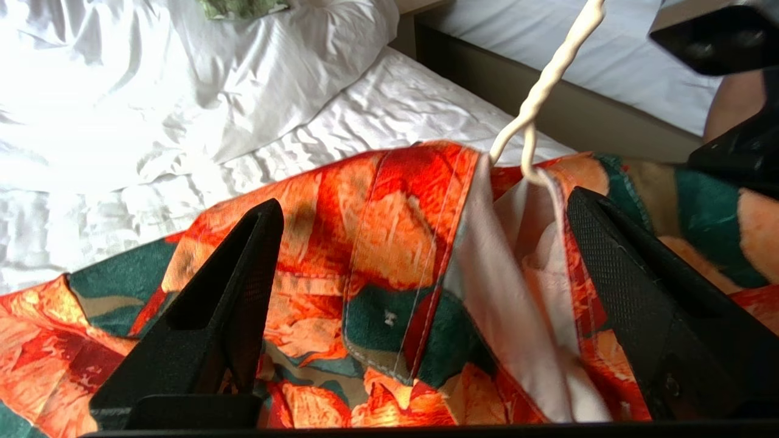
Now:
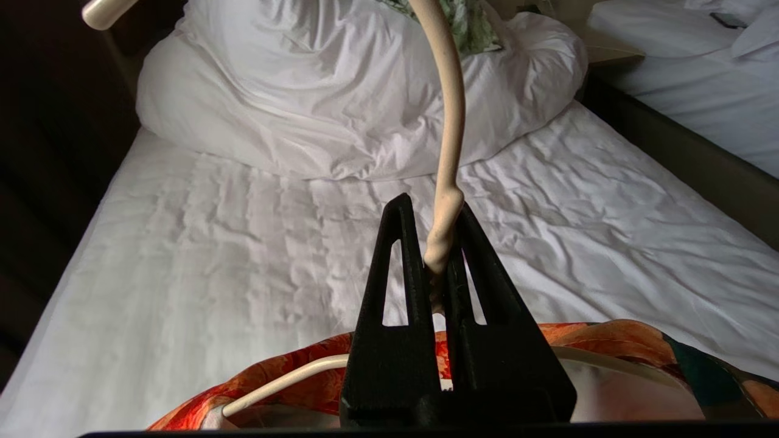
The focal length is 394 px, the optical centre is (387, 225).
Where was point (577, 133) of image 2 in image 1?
[391, 78]
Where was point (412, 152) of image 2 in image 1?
[222, 132]
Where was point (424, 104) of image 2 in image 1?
[219, 79]
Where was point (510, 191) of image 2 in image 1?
[331, 148]
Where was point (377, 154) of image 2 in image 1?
[185, 143]
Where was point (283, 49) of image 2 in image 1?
[26, 47]
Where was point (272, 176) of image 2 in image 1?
[76, 196]
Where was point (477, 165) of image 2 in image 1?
[299, 131]
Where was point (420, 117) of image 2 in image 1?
[219, 94]
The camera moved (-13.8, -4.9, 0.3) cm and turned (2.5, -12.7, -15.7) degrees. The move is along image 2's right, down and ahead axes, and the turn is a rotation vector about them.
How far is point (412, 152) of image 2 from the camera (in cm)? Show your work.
Same point in image 1: (222, 132)
Lens distortion: small
With the camera's turn undone = (222, 132) rotated by (-2.5, 12.7, 15.7) degrees = (344, 128)
Disparity in x = 344 − 412 = -68 px
Pixels from centre = 344 − 387 = -43 px
Depth = (focal length × move right − pixels from centre × move ahead) ÷ disparity = (394 × (-13.8) − (-43) × 0.3) ÷ (-68) = (-5437.2 − (-12.9)) ÷ (-68) = -5424.3 ÷ (-68) = 79.8 cm
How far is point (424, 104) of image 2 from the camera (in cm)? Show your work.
Same point in image 1: (219, 79)
Lens distortion: small
With the camera's turn undone = (219, 79) rotated by (-2.5, 12.7, 15.7) degrees = (355, 80)
Disparity in x = 355 − 424 = -69 px
Pixels from centre = 355 − 387 = -32 px
Depth = (focal length × move right − pixels from centre × move ahead) ÷ disparity = (394 × (-13.8) − (-32) × 0.3) ÷ (-69) = (-5437.2 − (-9.6)) ÷ (-69) = -5427.6 ÷ (-69) = 78.7 cm
